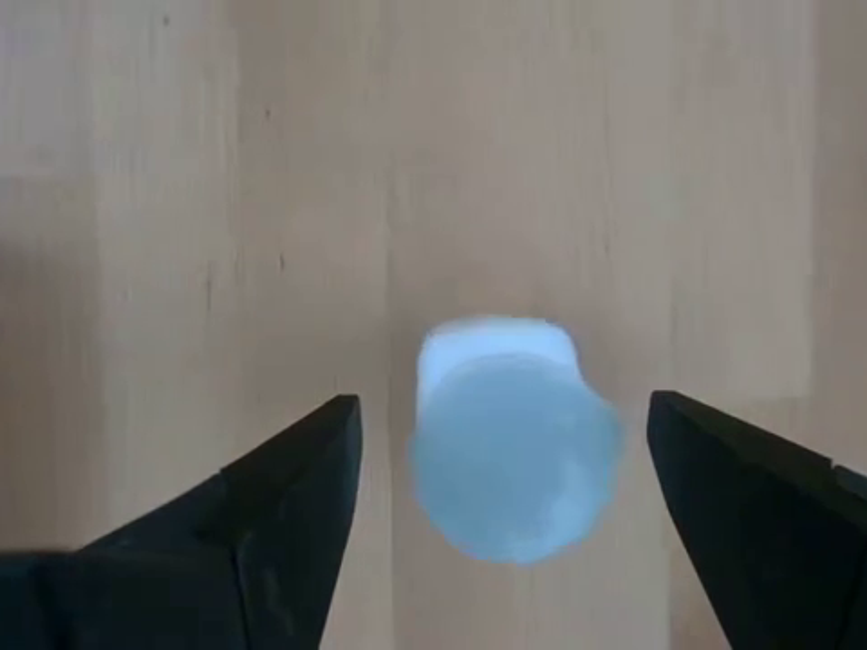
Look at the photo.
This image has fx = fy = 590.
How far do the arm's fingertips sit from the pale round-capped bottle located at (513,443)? 0.004 meters
